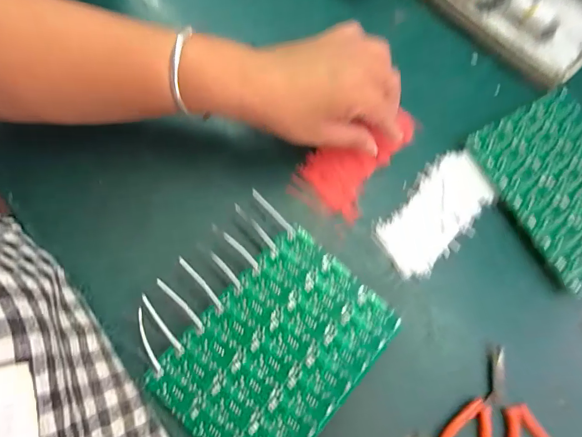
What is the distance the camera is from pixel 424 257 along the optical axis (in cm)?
29.5

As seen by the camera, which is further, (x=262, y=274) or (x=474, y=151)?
(x=474, y=151)

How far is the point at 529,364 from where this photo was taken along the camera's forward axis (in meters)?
0.280

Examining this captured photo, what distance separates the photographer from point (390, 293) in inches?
11.59

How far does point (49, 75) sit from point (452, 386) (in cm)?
35.1

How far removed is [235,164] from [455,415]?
25.8 cm

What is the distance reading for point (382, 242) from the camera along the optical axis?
11.72 inches

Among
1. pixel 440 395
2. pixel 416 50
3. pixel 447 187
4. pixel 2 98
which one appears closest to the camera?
pixel 2 98

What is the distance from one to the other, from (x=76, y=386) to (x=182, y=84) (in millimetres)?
195

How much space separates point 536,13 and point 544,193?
6.31 inches

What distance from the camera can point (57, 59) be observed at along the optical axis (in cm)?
22.5

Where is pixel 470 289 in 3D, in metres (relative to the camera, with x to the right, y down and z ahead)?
(0.144, 0.057, 0.295)

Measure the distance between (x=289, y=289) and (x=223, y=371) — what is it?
0.242ft

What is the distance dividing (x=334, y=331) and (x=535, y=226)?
18.5cm

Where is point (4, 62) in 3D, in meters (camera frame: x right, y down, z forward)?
(-0.171, -0.093, 0.219)

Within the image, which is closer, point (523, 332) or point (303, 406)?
point (303, 406)

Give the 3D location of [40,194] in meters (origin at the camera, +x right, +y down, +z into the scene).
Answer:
(-0.207, -0.020, 0.303)

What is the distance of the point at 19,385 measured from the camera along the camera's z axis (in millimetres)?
160

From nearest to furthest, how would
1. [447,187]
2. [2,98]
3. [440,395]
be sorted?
[2,98] < [440,395] < [447,187]

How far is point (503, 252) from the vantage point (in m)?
0.303

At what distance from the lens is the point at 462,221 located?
30.4 cm

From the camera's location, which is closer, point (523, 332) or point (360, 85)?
point (360, 85)

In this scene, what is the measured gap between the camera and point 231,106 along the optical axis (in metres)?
0.243
